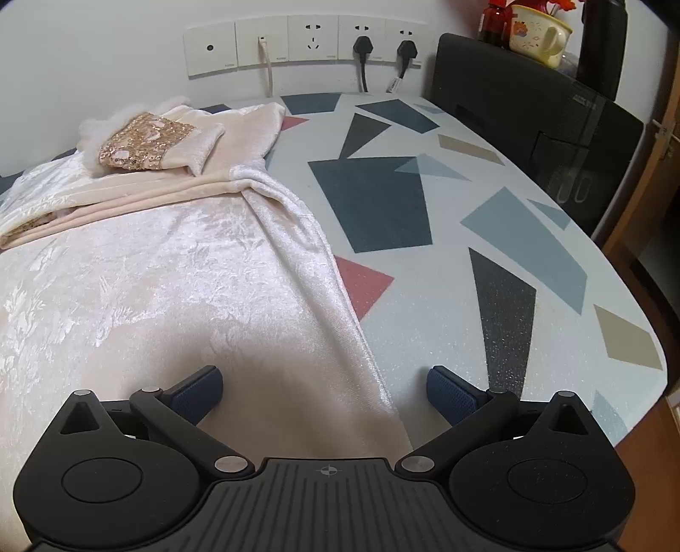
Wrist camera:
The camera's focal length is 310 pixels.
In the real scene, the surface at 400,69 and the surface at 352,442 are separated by 62.6 cm, point to point.
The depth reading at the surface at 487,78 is 35.6 cm.
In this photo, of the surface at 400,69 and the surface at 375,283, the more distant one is the surface at 400,69.
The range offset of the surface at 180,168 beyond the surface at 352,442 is 12.3 cm.
